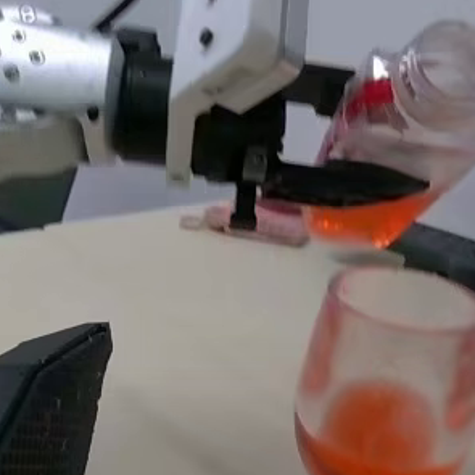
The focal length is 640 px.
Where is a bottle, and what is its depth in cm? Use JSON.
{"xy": [417, 107], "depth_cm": 23.6}
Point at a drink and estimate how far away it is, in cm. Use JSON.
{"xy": [367, 459], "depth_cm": 22.1}
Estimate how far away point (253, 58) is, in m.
0.20
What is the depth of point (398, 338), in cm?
21.7
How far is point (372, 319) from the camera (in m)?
0.22
